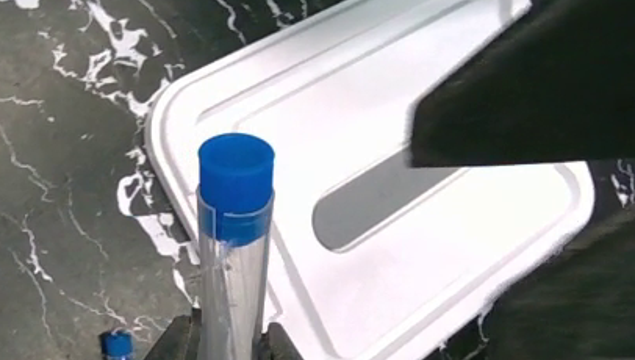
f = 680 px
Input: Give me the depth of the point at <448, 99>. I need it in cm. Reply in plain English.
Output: The z-distance from the camera to the point at <448, 99> is 13cm.
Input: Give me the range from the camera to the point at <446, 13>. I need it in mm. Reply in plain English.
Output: Relative to the camera, the point at <446, 13> sits at a depth of 450mm.
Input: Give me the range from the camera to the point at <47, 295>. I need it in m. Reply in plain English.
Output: Along the camera's viewing axis, the point at <47, 295> is 0.31m out.
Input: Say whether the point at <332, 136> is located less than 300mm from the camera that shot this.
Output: No
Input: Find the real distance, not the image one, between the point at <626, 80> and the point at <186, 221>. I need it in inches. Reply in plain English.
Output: The straight-line distance between the point at <626, 80> and the point at <186, 221> is 10in.
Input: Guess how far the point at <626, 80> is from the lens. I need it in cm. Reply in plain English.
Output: The distance from the camera to the point at <626, 80> is 14cm.
